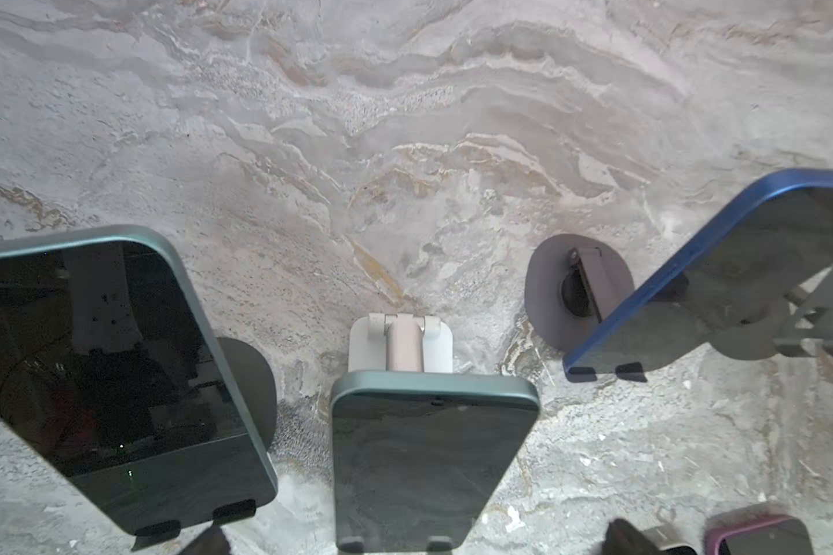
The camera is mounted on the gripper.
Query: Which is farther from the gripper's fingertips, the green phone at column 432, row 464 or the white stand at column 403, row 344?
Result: white stand
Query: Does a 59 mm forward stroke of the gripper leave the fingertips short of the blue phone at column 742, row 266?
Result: Yes.
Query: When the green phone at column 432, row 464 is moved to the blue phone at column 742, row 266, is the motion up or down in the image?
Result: up
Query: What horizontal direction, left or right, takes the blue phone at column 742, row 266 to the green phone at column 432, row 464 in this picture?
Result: left
